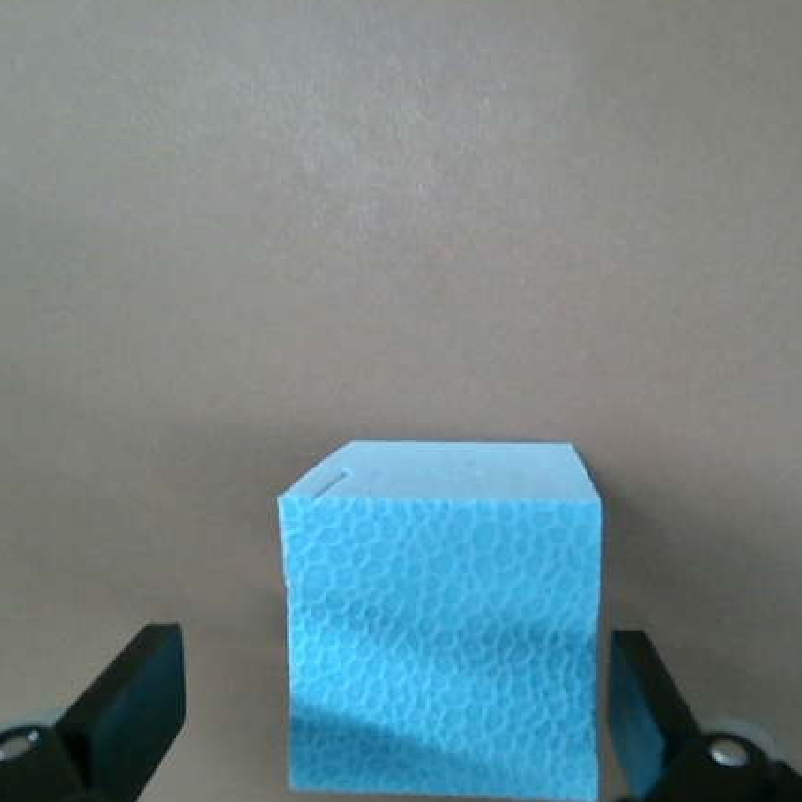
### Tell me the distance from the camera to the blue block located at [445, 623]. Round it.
Looking through the camera, the blue block located at [445, 623] is about 5 inches away.

